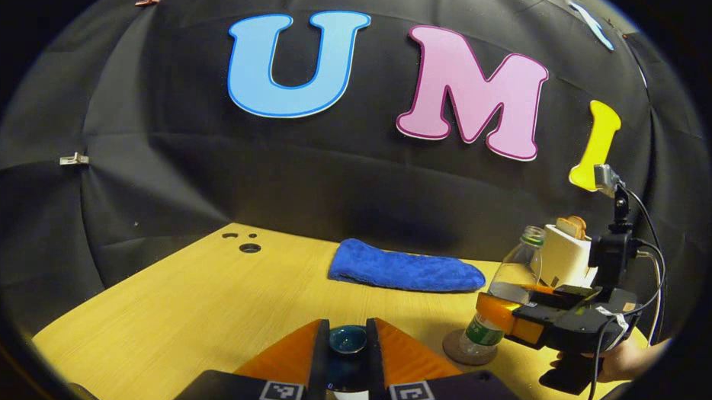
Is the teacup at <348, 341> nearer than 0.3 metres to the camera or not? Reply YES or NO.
YES
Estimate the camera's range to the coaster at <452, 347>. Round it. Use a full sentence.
The camera is separated from the coaster at <452, 347> by 0.29 metres.
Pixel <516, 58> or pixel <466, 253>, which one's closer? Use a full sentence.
Comparing how far pixel <466, 253> and pixel <516, 58> are from the camera, the nearer is pixel <516, 58>.
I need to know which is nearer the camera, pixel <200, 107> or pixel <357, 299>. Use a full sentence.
Of pixel <200, 107> and pixel <357, 299>, the shallower in depth is pixel <357, 299>.
